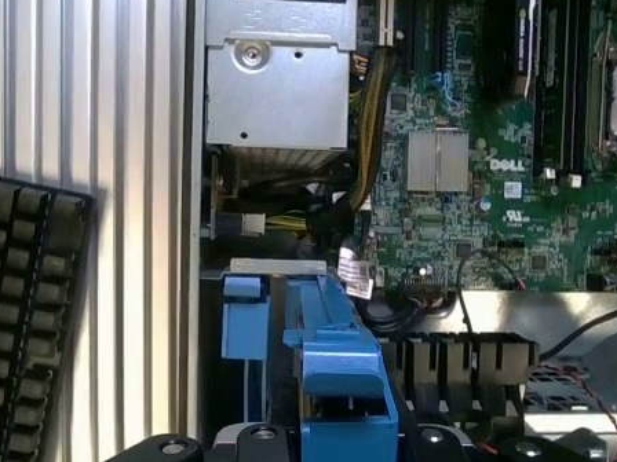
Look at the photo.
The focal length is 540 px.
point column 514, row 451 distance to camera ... 4.1 in
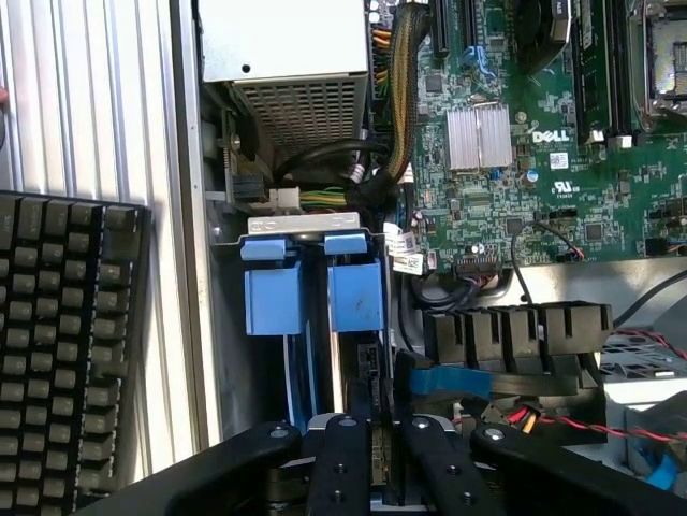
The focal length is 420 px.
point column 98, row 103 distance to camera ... 13.0 in
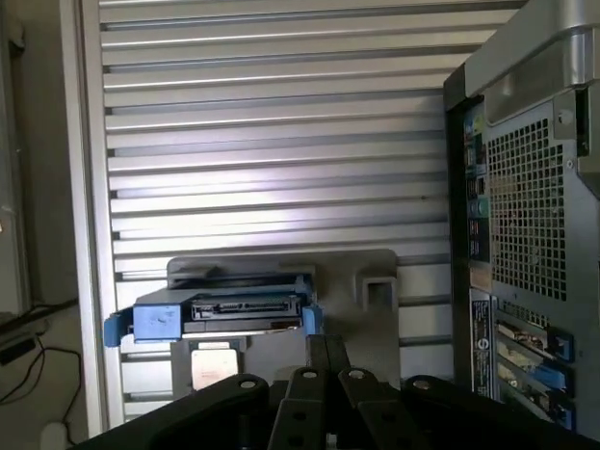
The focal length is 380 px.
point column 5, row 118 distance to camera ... 41.2 in
